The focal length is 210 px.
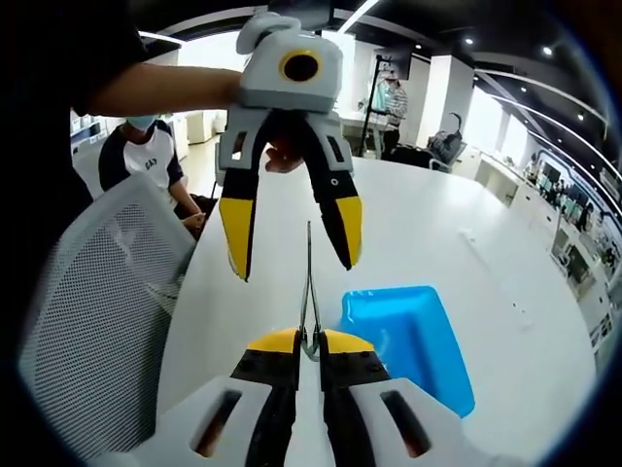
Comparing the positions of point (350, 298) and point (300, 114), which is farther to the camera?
point (350, 298)

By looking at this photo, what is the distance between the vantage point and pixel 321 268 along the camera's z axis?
0.301 m

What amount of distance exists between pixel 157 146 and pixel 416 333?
935mm

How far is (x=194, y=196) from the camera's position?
2.767 feet

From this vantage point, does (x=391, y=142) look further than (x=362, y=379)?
Yes

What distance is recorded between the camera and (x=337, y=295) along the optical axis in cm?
26.6

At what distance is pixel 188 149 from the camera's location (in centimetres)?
290.7

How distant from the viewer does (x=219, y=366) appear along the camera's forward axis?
173 millimetres

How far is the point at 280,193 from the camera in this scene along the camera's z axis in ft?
1.515

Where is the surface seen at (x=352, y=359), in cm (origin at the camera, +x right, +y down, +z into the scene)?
(1.7, 5.1, 7.5)

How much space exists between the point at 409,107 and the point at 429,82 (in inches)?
33.58

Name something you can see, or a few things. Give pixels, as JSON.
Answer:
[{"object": "tweezers", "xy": [308, 282]}]

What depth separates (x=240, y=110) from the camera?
12.8 cm

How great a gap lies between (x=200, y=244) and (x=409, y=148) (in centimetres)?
236.9

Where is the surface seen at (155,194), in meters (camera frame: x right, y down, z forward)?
(-0.238, -0.066, 0.240)

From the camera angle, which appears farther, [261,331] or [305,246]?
[305,246]

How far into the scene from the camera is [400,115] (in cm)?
169.8

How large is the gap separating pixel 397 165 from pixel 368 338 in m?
0.712
